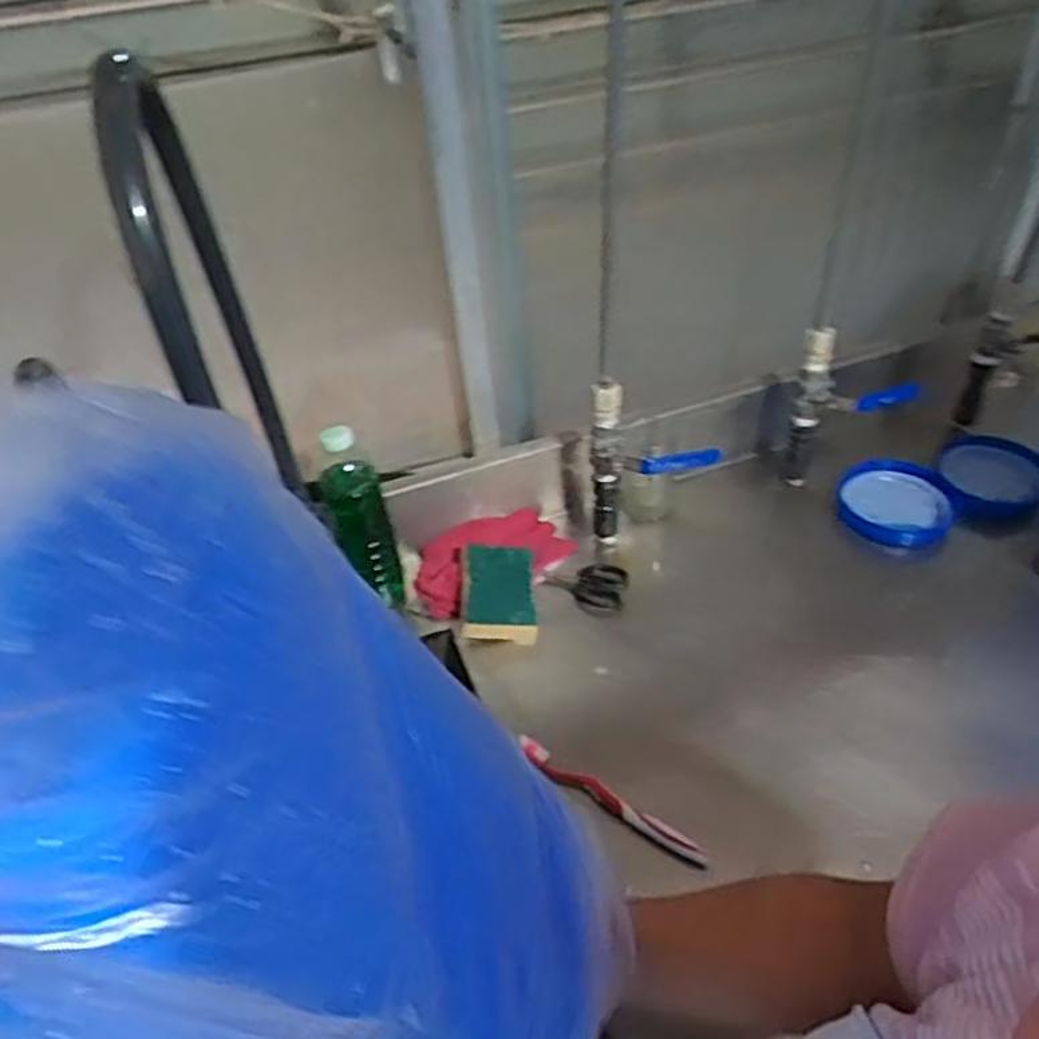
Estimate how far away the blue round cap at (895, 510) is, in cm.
93.3
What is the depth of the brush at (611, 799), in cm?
68.5
